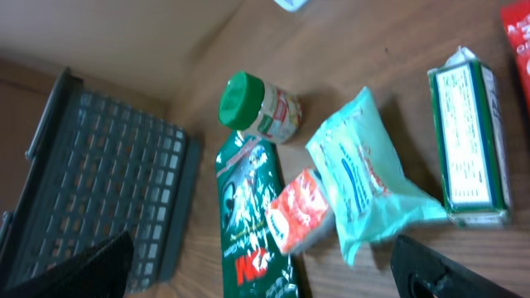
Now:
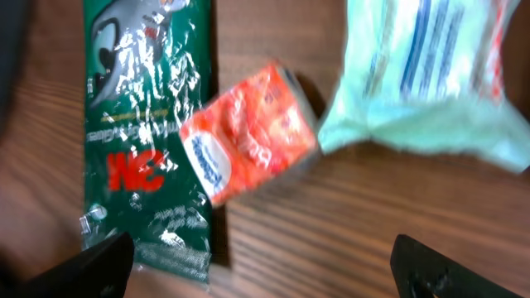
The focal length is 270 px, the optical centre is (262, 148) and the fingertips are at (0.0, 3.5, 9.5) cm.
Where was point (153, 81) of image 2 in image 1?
[254, 207]
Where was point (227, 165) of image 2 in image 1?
[286, 227]
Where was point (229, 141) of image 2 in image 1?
[287, 213]
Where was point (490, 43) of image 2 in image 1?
[369, 174]
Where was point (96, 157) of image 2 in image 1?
[229, 265]
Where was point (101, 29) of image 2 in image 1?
[226, 189]
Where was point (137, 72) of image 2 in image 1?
[245, 205]
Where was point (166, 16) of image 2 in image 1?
[255, 171]
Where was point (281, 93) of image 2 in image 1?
[310, 182]
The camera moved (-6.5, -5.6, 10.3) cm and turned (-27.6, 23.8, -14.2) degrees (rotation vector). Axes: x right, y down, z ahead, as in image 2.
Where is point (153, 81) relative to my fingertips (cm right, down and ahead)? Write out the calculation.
Same point in image 1: (254, 207)
Lens distortion: small, but the shift is too small to rely on once the turn is undone
Depth by eye ~ 19.8 cm
Right of the camera = (x - centre x) * depth / focal length = (153 - 262) * 19.8 / 270 = -8.0 cm
Down from the camera = (y - centre y) * depth / focal length = (81 - 148) * 19.8 / 270 = -4.9 cm
Offset = (right, down, depth) - fingertips = (-8.0, -4.9, 19.8) - (0.0, 3.5, 9.5) = (-8.0, -8.4, 10.3) cm
Between the fingers? no
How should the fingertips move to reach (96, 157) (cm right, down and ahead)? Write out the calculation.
Same point in image 1: (229, 265)
Lens distortion: small
With the camera's turn undone = (229, 265) rotated by (27.6, -23.8, 14.2) degrees = (94, 107)
Parallax in y = 107 - 157 = -50 px
Pixels from centre = 107 - 148 = -41 px
Depth = (focal length * move down - pixels from centre * move ahead) / parallax = (270 * (-5.6) - (-41) * 10.3) / (-50) = (-1512 - (-422.3)) / (-50) = -1089.7 / (-50) = 21.8 cm
Right of the camera ~ -13.6 cm
Down from the camera ~ 0.8 cm
Offset = (right, down, depth) - fingertips = (-13.6, 0.8, 21.8) - (0.0, 3.5, 9.5) = (-13.6, -2.7, 12.3) cm
Between the fingers? no
